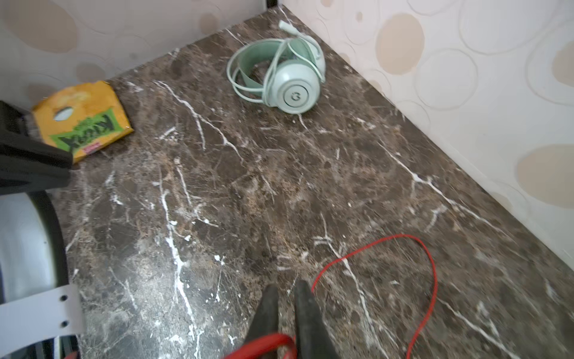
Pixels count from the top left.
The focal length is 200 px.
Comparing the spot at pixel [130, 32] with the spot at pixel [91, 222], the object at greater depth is the spot at pixel [130, 32].
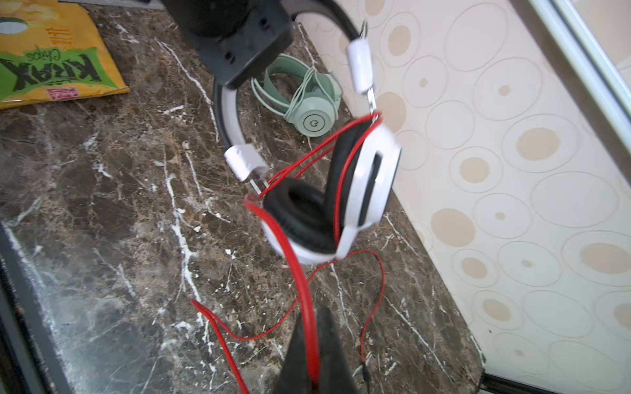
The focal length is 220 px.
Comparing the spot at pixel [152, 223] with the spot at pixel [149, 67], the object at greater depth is the spot at pixel [149, 67].
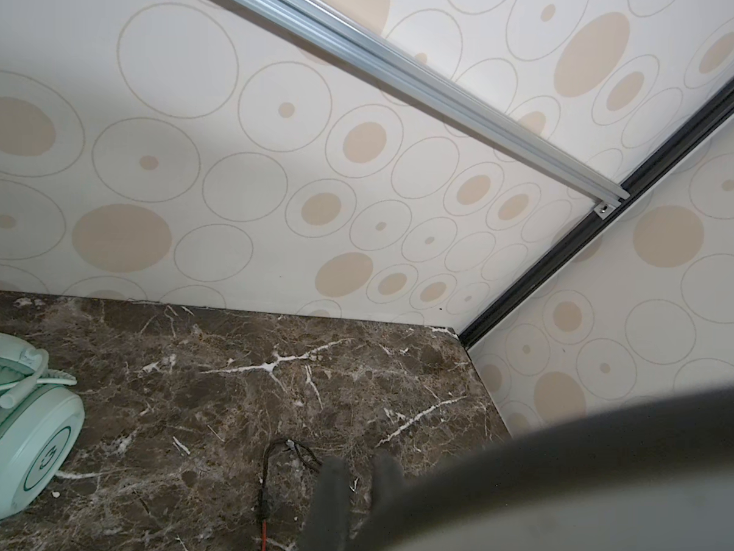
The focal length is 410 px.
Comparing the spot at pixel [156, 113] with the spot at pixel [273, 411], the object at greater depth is the spot at pixel [273, 411].
